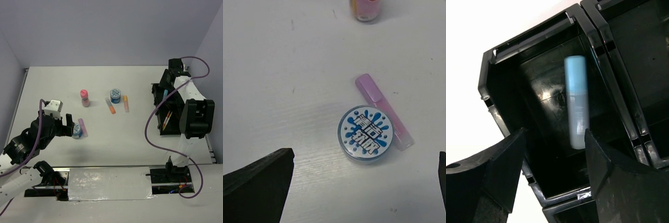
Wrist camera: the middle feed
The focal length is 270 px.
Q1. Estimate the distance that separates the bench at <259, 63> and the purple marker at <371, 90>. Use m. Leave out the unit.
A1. 0.165

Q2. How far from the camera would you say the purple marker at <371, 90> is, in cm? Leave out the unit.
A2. 36.6

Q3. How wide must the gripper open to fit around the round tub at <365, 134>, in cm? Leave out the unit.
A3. 6.2

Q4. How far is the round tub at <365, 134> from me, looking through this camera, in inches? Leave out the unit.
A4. 11.8

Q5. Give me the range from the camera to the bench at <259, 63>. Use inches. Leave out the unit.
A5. 14.9

